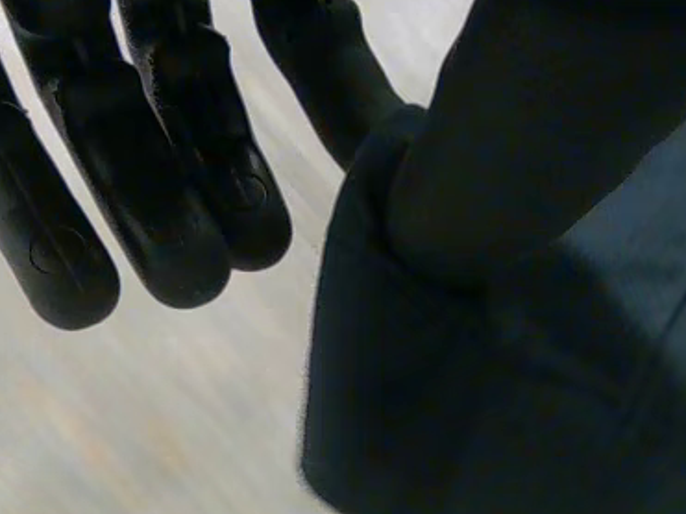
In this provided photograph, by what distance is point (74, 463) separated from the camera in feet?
2.16

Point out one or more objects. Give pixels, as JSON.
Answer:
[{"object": "garment", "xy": [637, 459]}]

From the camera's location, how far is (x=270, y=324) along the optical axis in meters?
0.72

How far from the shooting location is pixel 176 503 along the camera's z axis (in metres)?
0.67

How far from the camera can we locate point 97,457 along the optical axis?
66.5 cm

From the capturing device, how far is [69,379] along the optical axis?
26.59 inches

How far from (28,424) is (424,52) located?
0.57 meters

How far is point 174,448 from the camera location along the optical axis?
0.68 meters

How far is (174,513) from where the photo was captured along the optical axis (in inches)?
26.27

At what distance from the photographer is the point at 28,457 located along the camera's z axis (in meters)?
0.65

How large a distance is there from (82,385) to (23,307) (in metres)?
0.10

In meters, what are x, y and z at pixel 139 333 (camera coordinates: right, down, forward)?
(-0.201, 0.076, 0.699)

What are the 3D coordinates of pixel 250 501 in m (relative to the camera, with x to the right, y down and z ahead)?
(-0.090, 0.238, 0.683)
